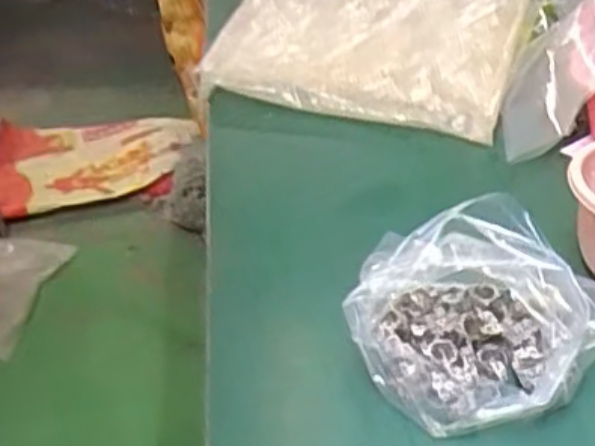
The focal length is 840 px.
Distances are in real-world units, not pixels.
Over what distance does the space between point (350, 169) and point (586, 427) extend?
378 millimetres

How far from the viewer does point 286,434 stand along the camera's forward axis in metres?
0.556

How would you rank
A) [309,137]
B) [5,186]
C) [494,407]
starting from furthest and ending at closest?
[5,186] > [309,137] > [494,407]

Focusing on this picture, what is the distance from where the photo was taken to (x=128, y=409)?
1597 millimetres

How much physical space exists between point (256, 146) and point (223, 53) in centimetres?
14.5

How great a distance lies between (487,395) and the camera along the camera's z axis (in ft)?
1.790

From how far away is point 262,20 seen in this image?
98.9 cm

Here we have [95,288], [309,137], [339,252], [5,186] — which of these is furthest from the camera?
[5,186]

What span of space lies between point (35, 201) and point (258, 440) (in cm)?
165.8

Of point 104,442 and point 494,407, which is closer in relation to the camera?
point 494,407

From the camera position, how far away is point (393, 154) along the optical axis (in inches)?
33.25

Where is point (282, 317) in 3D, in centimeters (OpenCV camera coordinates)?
(-1.0, 7.6, 68.4)

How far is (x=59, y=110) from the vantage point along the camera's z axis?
232.0 centimetres

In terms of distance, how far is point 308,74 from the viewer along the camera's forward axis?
94.0cm

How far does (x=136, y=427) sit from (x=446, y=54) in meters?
0.975

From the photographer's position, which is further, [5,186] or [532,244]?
[5,186]

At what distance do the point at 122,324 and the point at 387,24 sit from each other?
980mm

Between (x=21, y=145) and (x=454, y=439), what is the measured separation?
6.272 feet

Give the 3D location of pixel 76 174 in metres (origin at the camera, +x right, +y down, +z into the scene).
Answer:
(-0.515, -0.111, 2.114)

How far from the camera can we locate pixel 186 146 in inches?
80.94

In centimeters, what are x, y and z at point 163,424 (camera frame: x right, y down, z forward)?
(-24.1, 37.0, 156.9)

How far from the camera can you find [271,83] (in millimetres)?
939

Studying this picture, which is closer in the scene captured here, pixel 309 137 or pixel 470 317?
pixel 470 317
